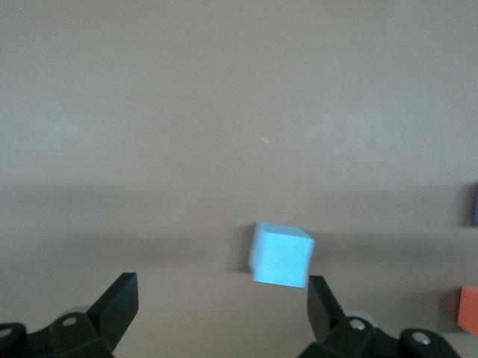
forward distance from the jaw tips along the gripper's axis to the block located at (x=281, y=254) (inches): 6.2
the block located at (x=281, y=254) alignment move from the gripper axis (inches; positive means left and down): -2.2, 1.3
